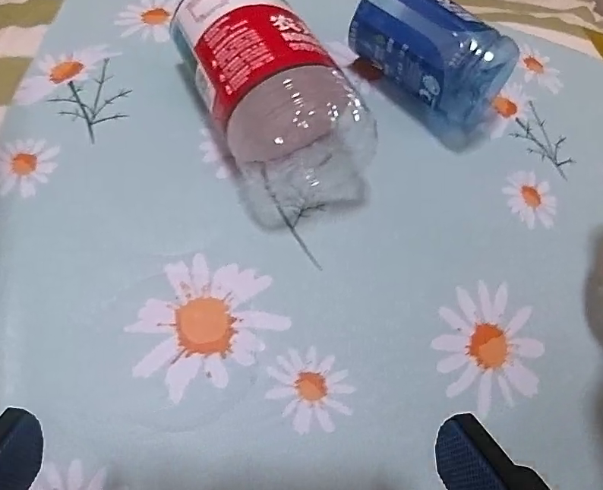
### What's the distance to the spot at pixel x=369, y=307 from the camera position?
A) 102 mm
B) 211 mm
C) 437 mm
B

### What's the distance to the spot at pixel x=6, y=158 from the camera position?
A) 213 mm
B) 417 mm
A

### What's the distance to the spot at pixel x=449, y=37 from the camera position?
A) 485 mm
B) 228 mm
B

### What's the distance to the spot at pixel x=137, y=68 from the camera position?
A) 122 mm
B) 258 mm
B

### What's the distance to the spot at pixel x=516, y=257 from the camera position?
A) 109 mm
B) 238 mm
B

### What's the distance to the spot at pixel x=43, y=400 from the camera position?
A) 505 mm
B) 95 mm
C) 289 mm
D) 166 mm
D

